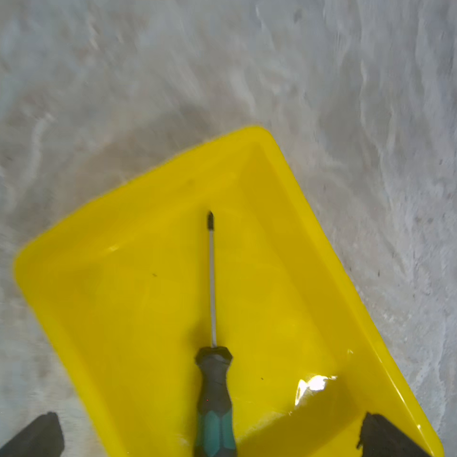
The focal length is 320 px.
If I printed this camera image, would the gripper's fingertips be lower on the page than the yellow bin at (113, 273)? yes
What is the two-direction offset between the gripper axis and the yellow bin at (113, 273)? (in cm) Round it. left: 8 cm, down: 5 cm
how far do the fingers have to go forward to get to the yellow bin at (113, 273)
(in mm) 146 mm
